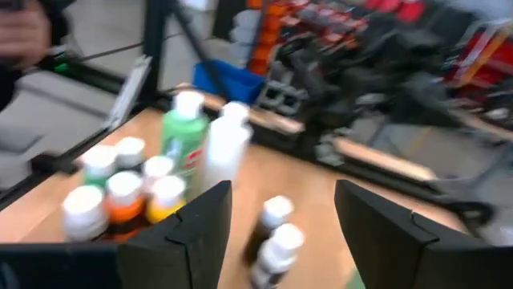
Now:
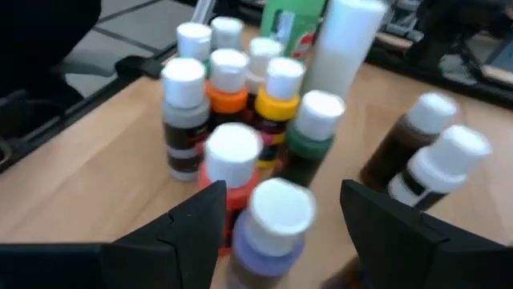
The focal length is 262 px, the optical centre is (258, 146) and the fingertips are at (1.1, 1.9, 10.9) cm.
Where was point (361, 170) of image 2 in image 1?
[241, 251]
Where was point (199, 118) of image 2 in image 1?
[97, 231]
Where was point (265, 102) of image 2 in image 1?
[154, 211]
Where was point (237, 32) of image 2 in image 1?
[139, 151]
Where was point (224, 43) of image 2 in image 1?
[126, 162]
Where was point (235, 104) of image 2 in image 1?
[130, 214]
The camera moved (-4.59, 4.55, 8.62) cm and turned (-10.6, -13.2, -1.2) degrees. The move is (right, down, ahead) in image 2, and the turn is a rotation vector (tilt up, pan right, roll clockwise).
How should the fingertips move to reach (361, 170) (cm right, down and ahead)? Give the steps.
In image 1: (241, 251)
Lens distortion: small
Corrected for the turn = (241, 251) rotated by (10.6, 13.2, 1.2) degrees = (300, 199)
Shift in x = 300 − 361 = -61 px
Pixels from centre = 300 − 258 = 42 px
Depth = (focal length × move right − pixels from centre × move ahead) ÷ shift = (262 × (-4.59) − 42 × 8.62) ÷ (-61) = (-1202.58 − 362.04) ÷ (-61) = -1564.62 ÷ (-61) = 25.6 cm
Right of the camera = (x − centre x) × depth ÷ focal length = (361 − 258) × 25.6 ÷ 262 = 10.1 cm
Down from the camera = (y − centre y) × depth ÷ focal length = (170 − 146) × 25.6 ÷ 262 = 2.3 cm
From the fingertips = (right, down, depth) − fingertips = (10.1, 2.3, 25.6) − (1.1, 1.9, 10.9) = (9.0, 0.4, 14.7) cm
Between the fingers? no
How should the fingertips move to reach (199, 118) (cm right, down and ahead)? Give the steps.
In image 1: (97, 231)
Lens distortion: small
Corrected for the turn = (97, 231) rotated by (10.6, 13.2, 1.2) degrees = (174, 172)
Shift in y = 172 − 118 = 54 px
Pixels from centre = 172 − 146 = 26 px
Depth = (focal length × move down − pixels from centre × move ahead) ÷ shift = (262 × 4.55 − 26 × 8.62) ÷ 54 = (1192.1 − 224.12) ÷ 54 = 967.98 ÷ 54 = 17.9 cm
Right of the camera = (x − centre x) × depth ÷ focal length = (199 − 258) × 17.9 ÷ 262 = -4.0 cm
Down from the camera = (y − centre y) × depth ÷ focal length = (118 − 146) × 17.9 ÷ 262 = -1.9 cm
From the fingertips = (right, down, depth) − fingertips = (-4.0, -1.9, 17.9) − (1.1, 1.9, 10.9) = (-5.1, -3.8, 7.0) cm
Between the fingers? no
